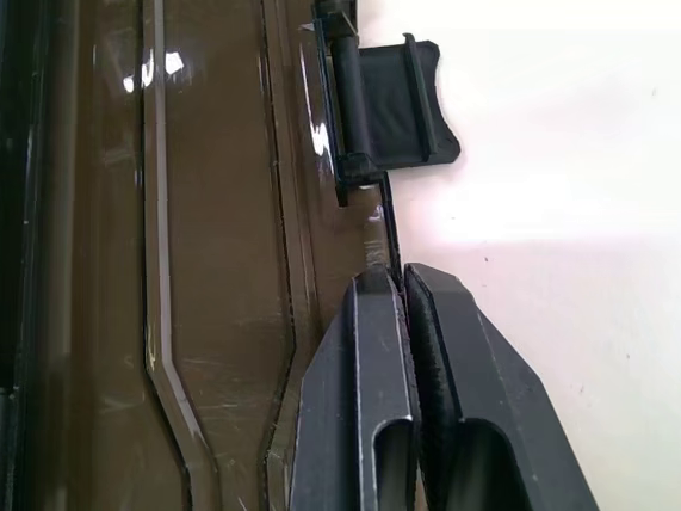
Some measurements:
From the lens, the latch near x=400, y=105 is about 113 mm away.
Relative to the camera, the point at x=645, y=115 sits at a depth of 118 mm.
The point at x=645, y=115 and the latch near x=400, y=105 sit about 62 mm from each other.
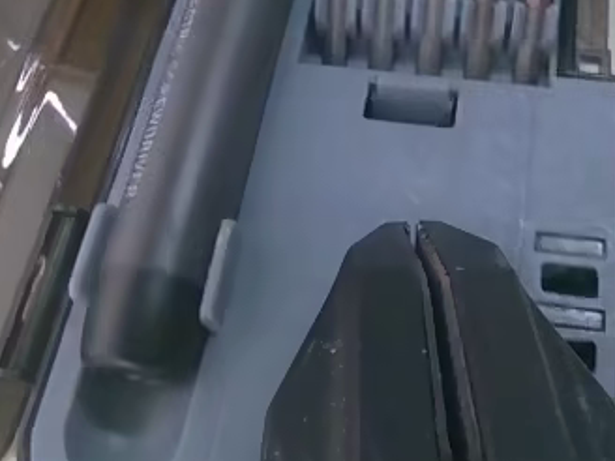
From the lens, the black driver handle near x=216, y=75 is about 114 mm away.
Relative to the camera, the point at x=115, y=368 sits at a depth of 102 mm.
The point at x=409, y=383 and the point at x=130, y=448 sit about 55 mm from each other.
